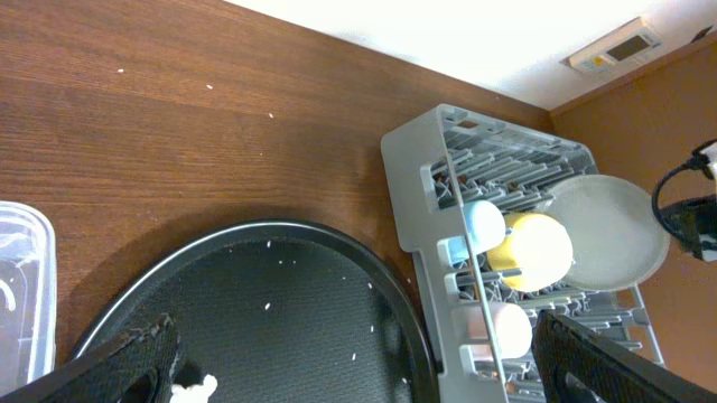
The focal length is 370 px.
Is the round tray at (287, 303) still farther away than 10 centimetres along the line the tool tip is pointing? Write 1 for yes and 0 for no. 1
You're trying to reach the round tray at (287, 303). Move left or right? left
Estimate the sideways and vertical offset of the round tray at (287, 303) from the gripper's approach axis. 7.1 centimetres left, then 17.7 centimetres down
